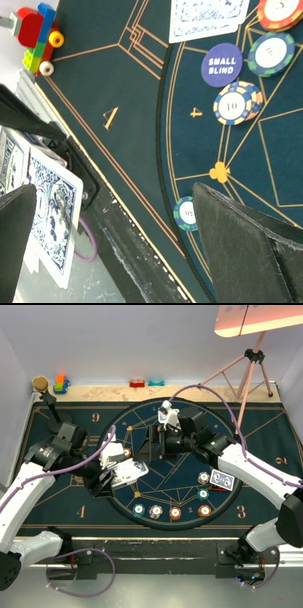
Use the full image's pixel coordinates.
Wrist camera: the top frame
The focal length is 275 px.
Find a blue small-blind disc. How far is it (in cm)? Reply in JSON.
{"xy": [222, 64], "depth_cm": 30.1}
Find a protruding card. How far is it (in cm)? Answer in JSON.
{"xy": [53, 215], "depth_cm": 15.8}
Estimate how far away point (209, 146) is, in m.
0.323
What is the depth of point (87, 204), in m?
0.504
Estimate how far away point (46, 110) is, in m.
0.607
